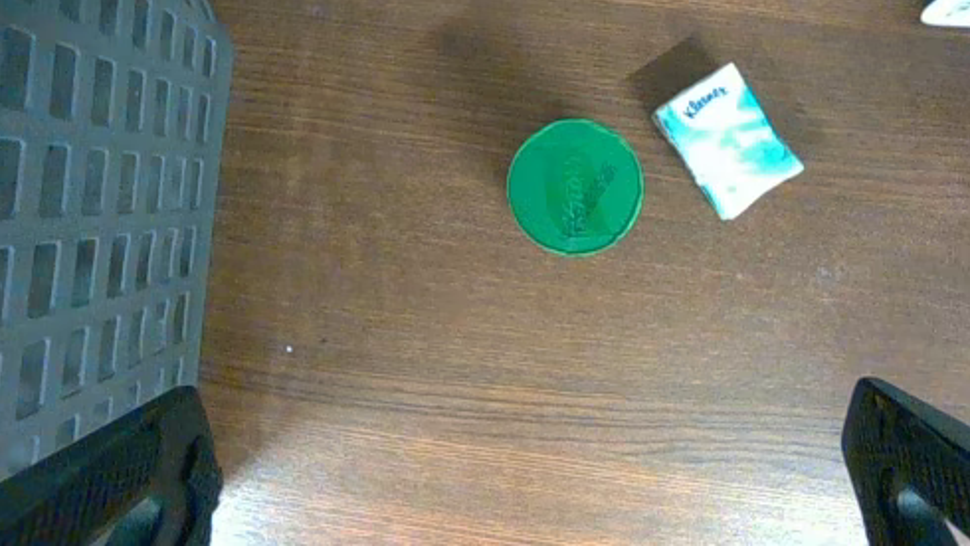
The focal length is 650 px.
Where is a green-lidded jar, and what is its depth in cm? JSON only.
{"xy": [577, 179], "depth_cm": 31.0}
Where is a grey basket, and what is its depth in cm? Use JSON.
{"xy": [66, 48], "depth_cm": 24.1}
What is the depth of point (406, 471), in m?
0.393
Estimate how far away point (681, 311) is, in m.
0.390
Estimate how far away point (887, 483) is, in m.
0.085
